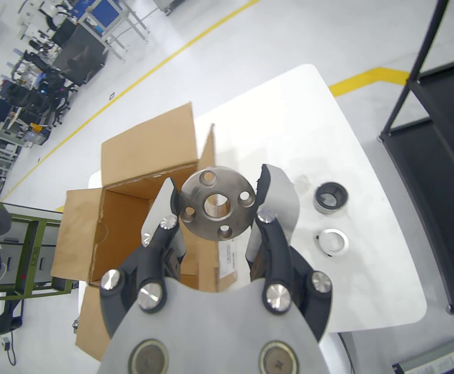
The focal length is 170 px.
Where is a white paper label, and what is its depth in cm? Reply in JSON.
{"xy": [227, 247], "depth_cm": 35.1}
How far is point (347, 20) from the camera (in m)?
1.075
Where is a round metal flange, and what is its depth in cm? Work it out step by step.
Position in the image: (204, 207)
Endpoints: (217, 166), (217, 241)
Size in pixels = 241 − 166 = 75 px
True size ≈ 5.4 cm
Distance from the camera = focal length × true size ÷ size in pixels = 170 × 5.4 ÷ 75 = 12.2 cm
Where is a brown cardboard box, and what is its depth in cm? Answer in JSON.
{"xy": [103, 221], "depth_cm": 42.0}
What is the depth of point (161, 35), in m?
2.426
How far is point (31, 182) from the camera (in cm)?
314.7
